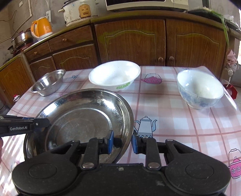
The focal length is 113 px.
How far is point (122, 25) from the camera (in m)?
0.46
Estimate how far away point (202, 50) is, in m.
0.42
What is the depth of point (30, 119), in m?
0.15
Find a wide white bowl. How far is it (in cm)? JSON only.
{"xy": [114, 76], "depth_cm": 37.0}
